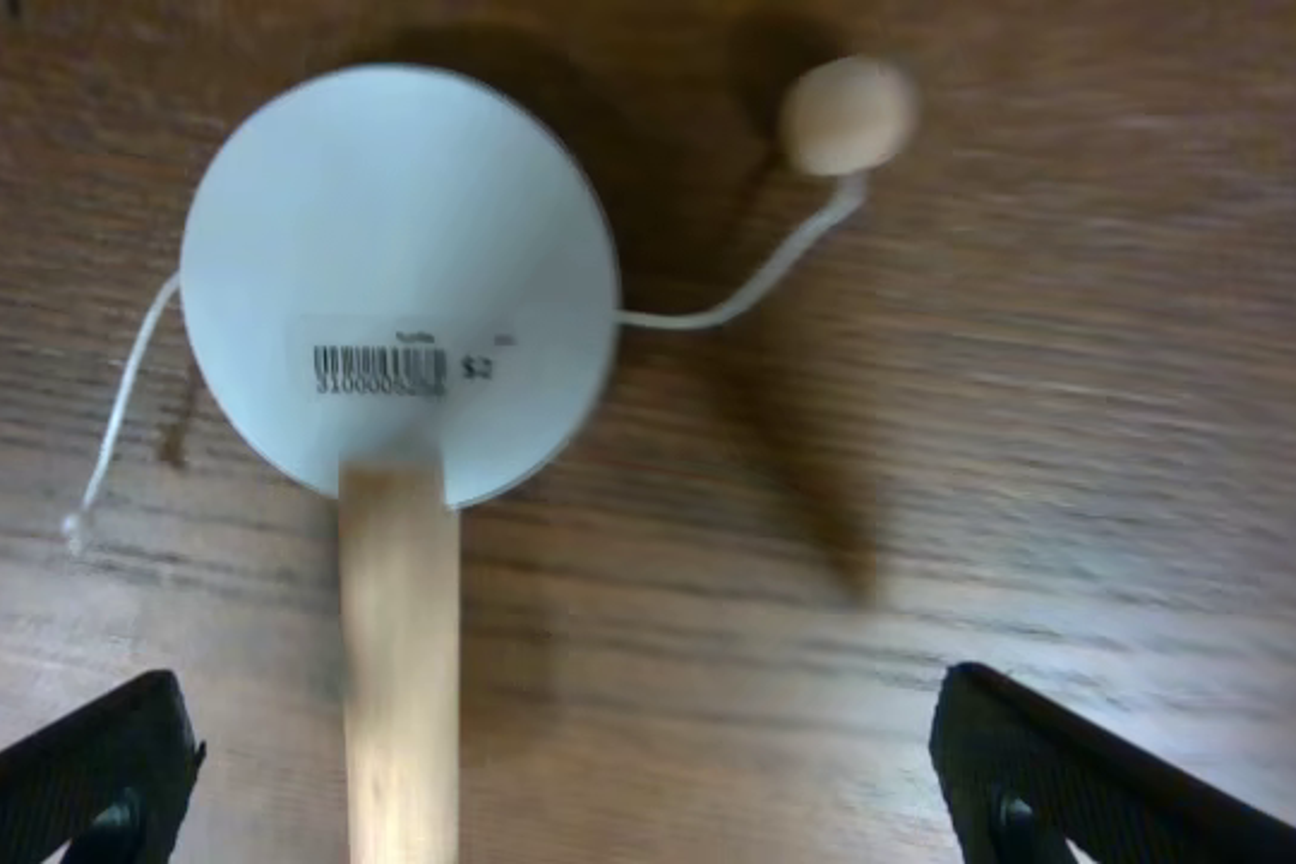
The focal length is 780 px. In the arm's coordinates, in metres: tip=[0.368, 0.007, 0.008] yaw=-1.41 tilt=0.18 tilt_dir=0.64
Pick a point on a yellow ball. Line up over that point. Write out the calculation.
Yellow ball: at (848, 106)
Spot straight below the gripper: (575, 626)
Error right in the picture ≈ 0.028 m
Error up in the picture ≈ 0.069 m
Picture right, in the arm's axes = (cos(yaw), sin(yaw)) = (cos(-1.41), sin(-1.41)) = (0.160, -0.987)
Picture up, in the arm's axes = (-sin(yaw), cos(yaw)) = (0.987, 0.160)
Move = error right × picture right + error up × picture up = 0.028 × (0.160, -0.987) + 0.069 × (0.987, 0.160) = (0.073, -0.017) m
New position = tip + move = (0.368, 0.007) + (0.073, -0.017) = (0.441, -0.010) m
Length of the move = √(0.073² + (-0.017)²) = 0.075 m
Lined up before moving (within 0.02 m)? 0.075 ≥ 0.02, so no
